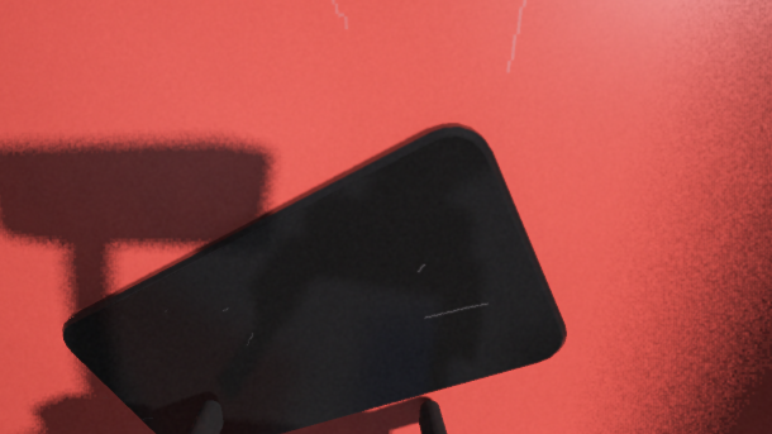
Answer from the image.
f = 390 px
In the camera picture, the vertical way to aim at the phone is up.
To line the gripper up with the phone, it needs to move 0.5 cm to the right.
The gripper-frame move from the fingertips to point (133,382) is 7.0 cm to the left, 0.5 cm up and 0.9 cm forward.
